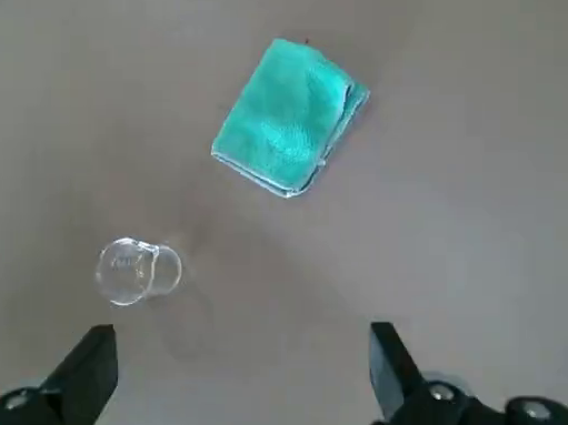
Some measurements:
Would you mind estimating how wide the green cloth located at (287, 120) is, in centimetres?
Looks like 11.4 cm.
